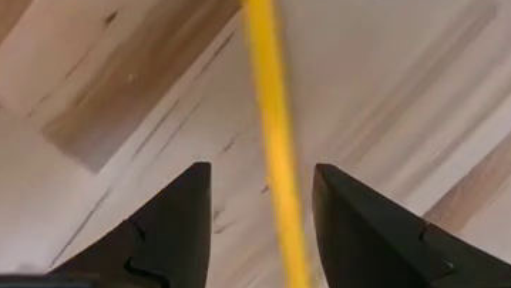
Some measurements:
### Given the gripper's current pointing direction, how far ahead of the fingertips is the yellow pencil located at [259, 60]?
0.030 metres more.

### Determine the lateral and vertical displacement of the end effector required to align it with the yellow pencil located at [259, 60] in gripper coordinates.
Shift 0.001 metres left and 0.023 metres up.

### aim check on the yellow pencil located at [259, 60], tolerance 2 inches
yes

